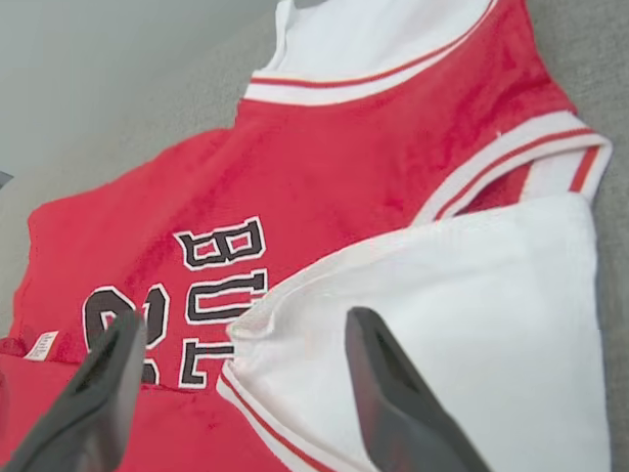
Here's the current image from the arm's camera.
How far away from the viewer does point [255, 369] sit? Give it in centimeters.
21.4
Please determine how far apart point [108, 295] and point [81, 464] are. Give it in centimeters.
26.8
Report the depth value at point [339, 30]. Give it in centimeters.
26.8
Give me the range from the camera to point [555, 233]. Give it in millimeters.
179
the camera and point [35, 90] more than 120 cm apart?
nope
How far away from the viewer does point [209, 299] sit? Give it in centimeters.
26.6
